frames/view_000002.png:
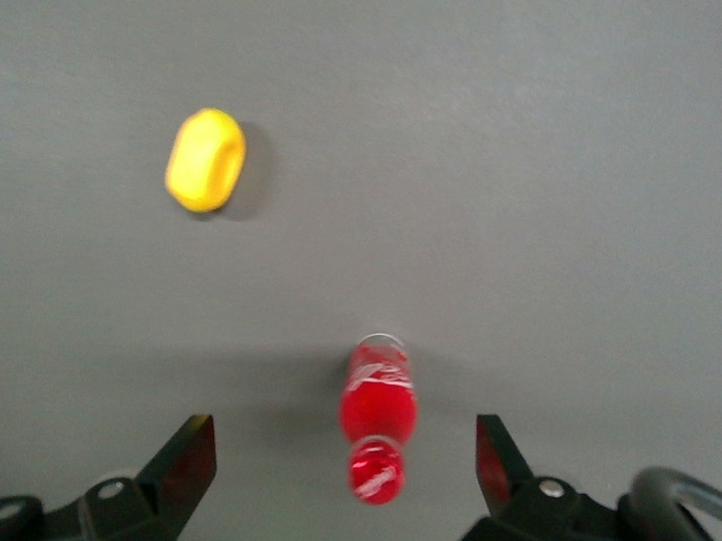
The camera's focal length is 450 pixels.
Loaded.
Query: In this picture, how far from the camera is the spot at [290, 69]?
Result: Around 14.4 in
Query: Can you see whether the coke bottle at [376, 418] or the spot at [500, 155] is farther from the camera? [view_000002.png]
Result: The spot at [500, 155]
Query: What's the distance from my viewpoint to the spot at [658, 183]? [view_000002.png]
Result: Around 14.6 in
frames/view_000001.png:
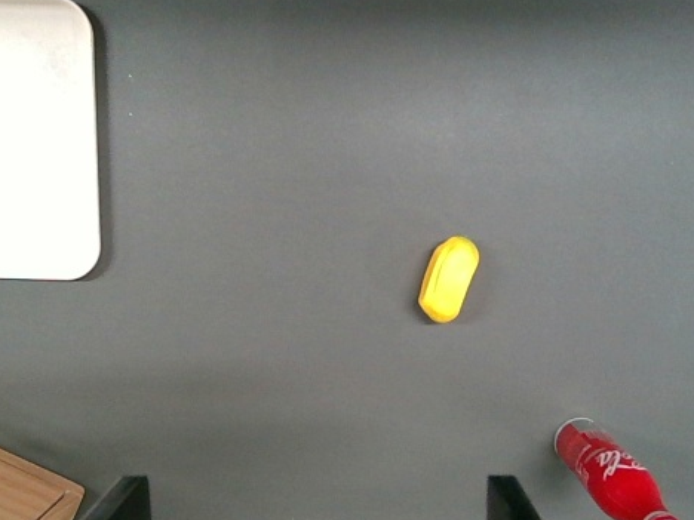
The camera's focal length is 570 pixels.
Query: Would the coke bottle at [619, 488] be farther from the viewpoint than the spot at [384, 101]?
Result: No
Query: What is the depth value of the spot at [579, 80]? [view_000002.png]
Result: Around 14.2 in
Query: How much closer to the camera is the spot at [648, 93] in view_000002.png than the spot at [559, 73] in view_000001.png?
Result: 7.5 in
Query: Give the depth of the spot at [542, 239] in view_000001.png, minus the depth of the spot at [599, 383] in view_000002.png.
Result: 6.9 in
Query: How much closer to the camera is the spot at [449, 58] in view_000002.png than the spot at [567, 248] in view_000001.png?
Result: 8.1 in
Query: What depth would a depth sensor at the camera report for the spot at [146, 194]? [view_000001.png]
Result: Around 22.1 in
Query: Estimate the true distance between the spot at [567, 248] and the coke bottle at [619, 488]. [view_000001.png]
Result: Around 9.0 in
